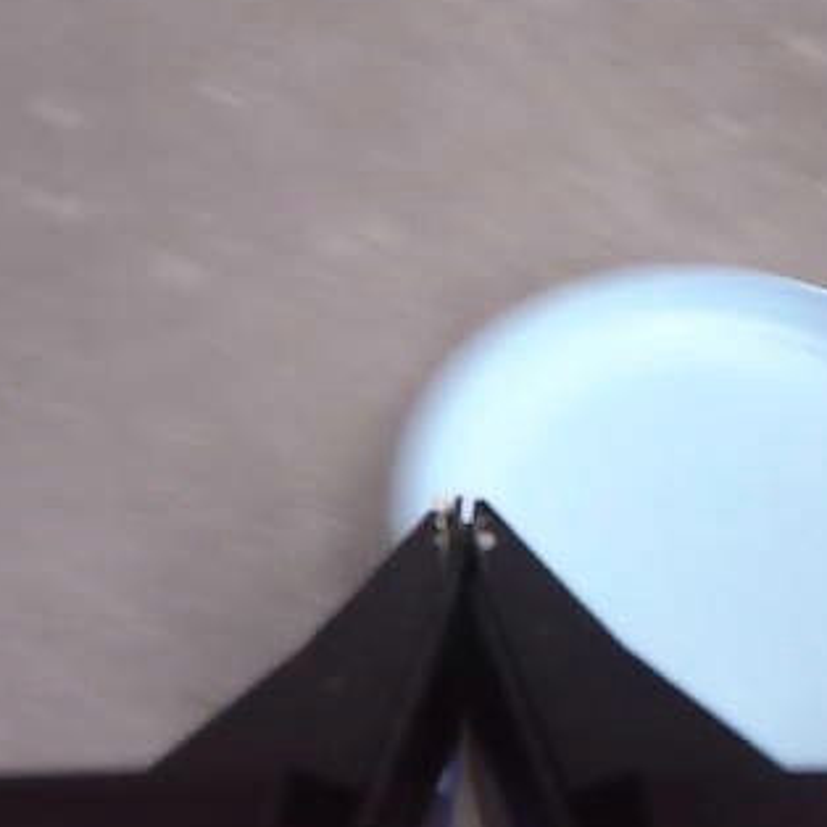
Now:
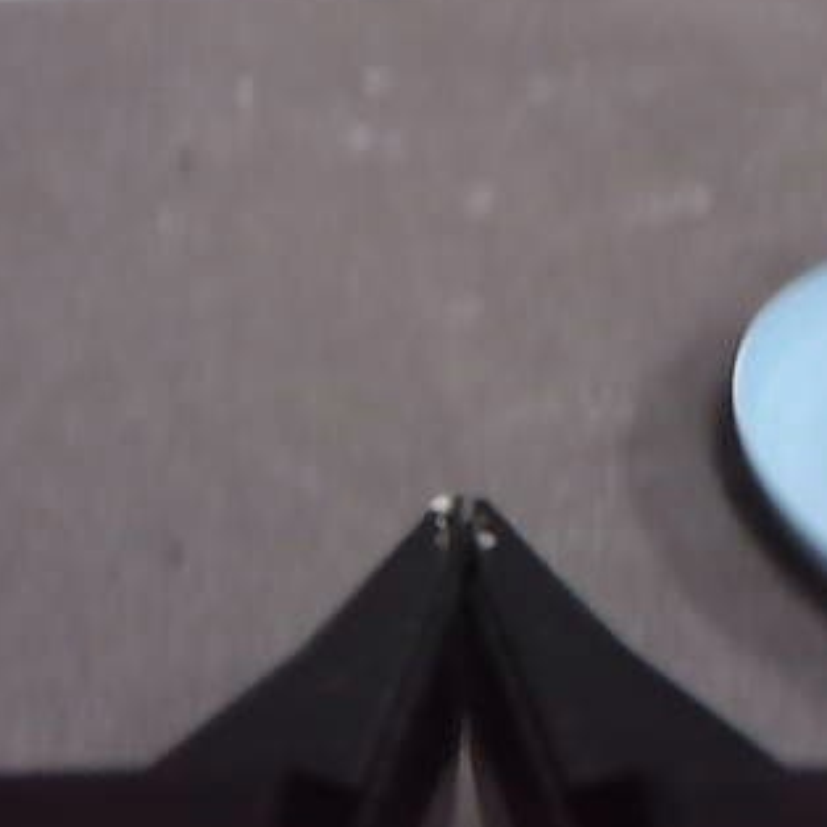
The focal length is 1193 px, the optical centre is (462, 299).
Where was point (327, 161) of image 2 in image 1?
[30, 246]
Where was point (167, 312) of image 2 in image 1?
out of view
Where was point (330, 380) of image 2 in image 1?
[58, 535]
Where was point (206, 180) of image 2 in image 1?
out of view
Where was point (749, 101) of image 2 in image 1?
[431, 81]
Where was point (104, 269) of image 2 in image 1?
out of view
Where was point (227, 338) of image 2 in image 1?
out of view
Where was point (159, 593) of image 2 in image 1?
out of view
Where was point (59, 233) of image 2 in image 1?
out of view
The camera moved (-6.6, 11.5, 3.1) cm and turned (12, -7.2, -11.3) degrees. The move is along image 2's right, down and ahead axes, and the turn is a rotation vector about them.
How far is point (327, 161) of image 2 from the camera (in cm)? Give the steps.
Match in image 1: (30, 246)
Lens distortion: small
With the camera's turn undone = (30, 246) rotated by (-12, 7.2, 11.3) degrees = (184, 426)
Shift in y = 426 - 161 = 265 px
Pixels from centre = 426 - 299 = 127 px
Depth = (focal length * move down - pixels from centre * move ahead) / shift = (1193 * 11.5 - 127 * 3.1) / 265 = (13719.5 - 393.7) / 265 = 13325.8 / 265 = 50.3 cm
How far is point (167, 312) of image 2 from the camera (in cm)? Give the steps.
Match in image 1: out of view, so can't triangulate
Depth by eye: about 39.5 cm
